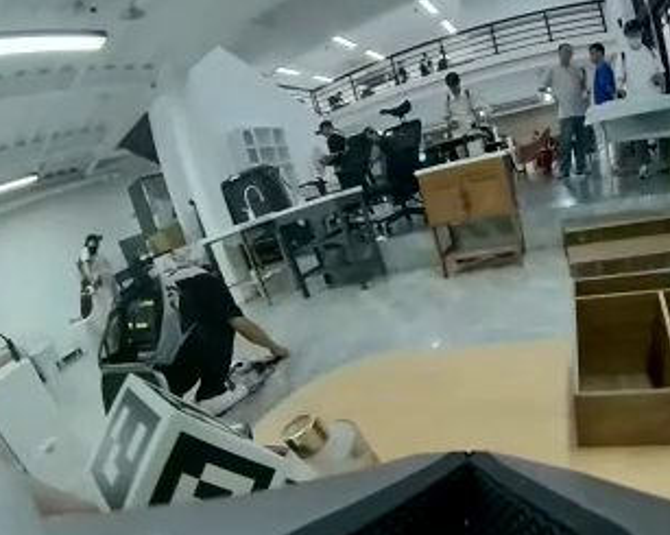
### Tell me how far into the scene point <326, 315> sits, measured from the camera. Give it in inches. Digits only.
91.3

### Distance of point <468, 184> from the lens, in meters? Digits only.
1.811

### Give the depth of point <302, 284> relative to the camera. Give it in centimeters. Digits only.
292.6

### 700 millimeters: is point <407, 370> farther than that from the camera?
Nope

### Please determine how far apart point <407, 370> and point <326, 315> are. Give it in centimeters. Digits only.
186.2

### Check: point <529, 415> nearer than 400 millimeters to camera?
Yep

